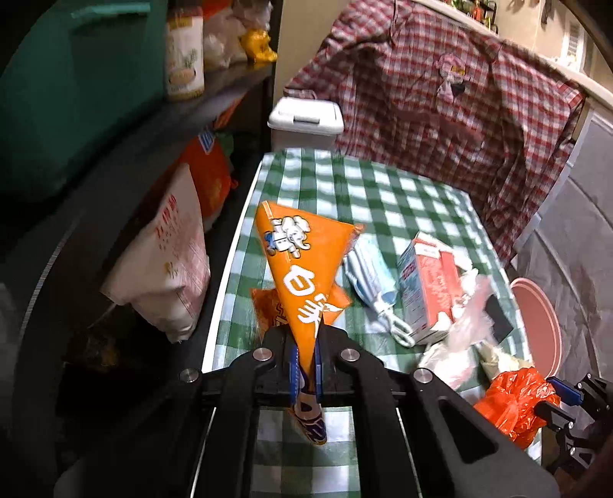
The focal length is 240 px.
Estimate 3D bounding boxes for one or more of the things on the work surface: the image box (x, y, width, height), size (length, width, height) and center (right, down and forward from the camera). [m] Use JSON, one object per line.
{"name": "blue face mask", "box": [343, 234, 72, 113], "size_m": [0.142, 0.046, 0.031], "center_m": [0.080, 0.047, 0.254]}

